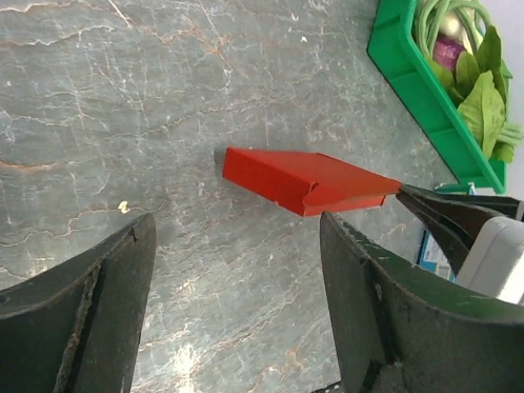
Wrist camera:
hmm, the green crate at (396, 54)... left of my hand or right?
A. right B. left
A
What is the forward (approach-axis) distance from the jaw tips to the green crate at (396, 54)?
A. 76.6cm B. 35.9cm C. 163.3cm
B
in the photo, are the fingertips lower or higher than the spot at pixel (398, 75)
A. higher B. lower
B
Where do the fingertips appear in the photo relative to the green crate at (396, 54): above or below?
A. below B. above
A
